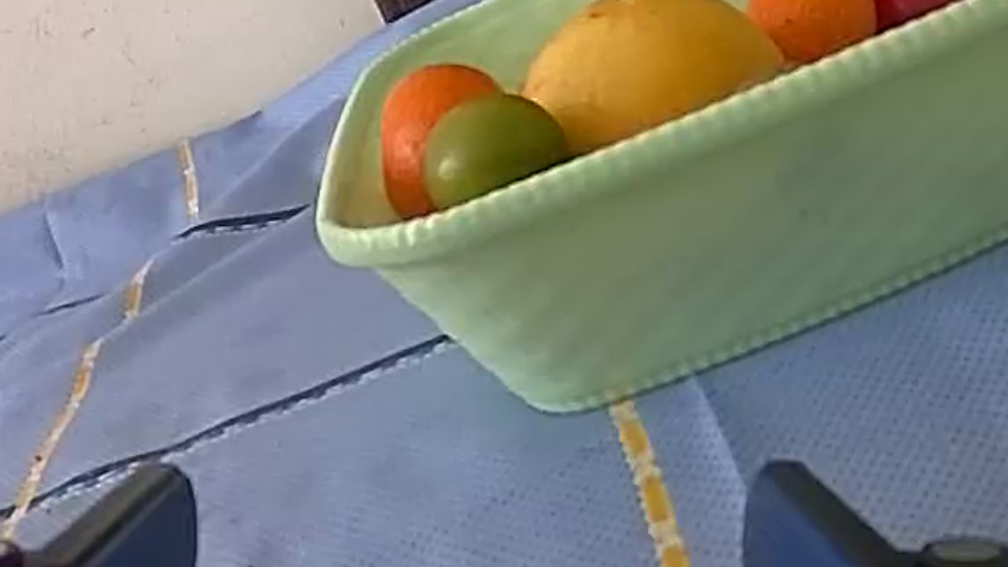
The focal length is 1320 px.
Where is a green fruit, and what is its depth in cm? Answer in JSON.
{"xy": [489, 141], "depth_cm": 24.5}
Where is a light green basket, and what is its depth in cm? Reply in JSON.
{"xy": [878, 165], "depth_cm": 21.9}
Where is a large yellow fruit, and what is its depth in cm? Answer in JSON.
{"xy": [654, 55], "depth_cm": 25.7}
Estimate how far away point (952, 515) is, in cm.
17.8
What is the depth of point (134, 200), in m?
0.535
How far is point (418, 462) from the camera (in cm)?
25.7
